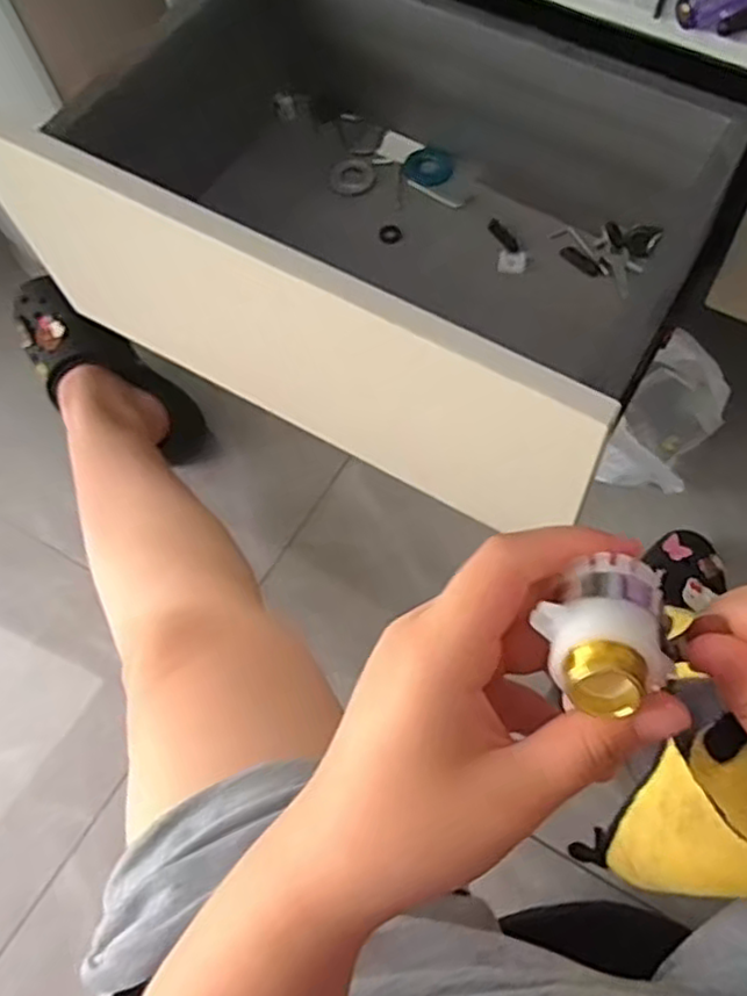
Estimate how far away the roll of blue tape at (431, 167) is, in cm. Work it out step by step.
Opposite edges: (402, 167), (454, 167)
Actual span ≈ 5.0 cm
Apparent span = 454 - 402 = 52 px
Focal length ≈ 770 px
Depth = focal length × actual span / apparent span = 770 × 5.0 / 52 = 74.0 cm
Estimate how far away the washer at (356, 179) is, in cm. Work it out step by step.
Opposite edges: (329, 176), (376, 176)
Actual span ≈ 4.4 cm
Apparent span = 376 - 329 = 47 px
Depth = focal length × actual span / apparent span = 770 × 4.4 / 47 = 72.1 cm
